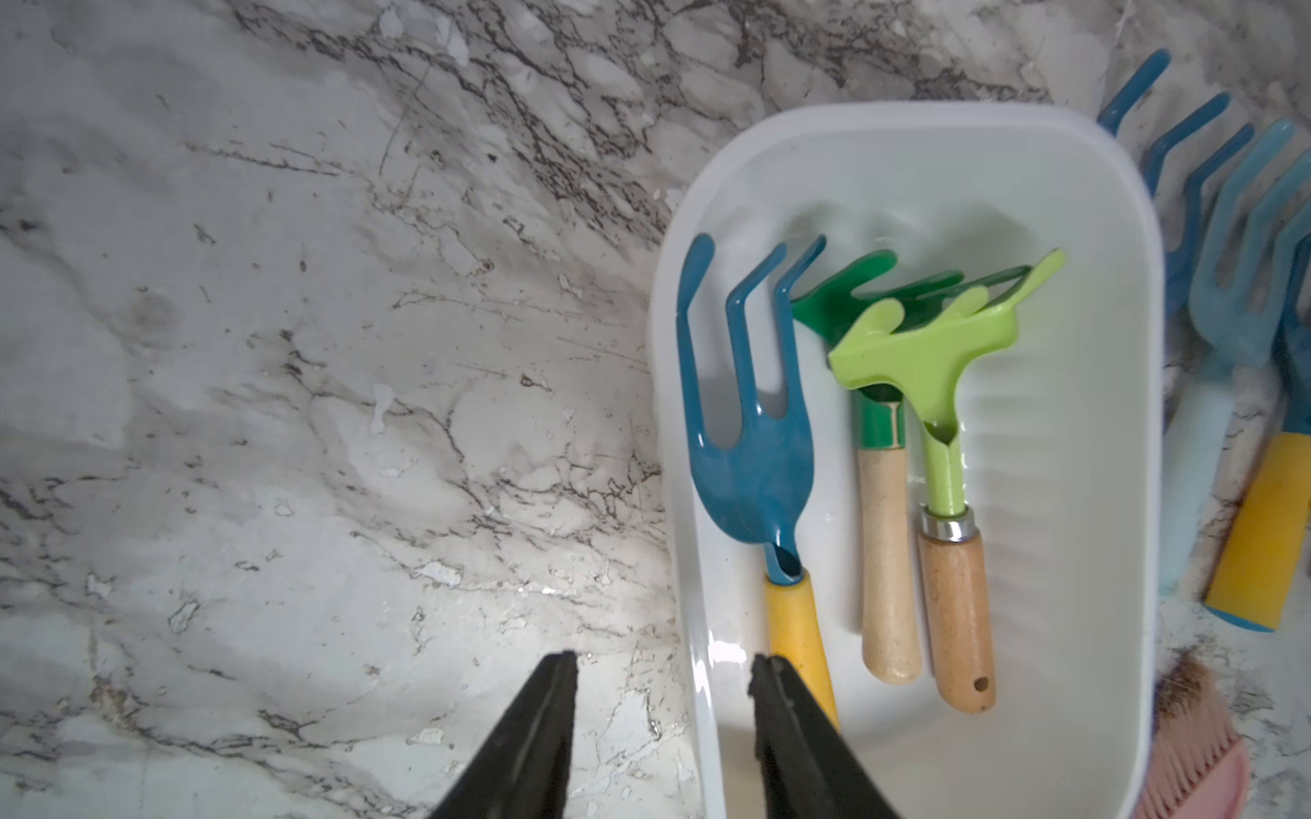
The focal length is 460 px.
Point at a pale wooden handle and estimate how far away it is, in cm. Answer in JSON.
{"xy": [890, 618], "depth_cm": 19.1}
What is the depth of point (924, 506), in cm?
19.7
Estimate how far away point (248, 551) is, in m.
0.149
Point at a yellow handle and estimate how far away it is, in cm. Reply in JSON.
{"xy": [789, 601], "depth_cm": 17.2}
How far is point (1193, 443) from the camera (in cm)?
25.1
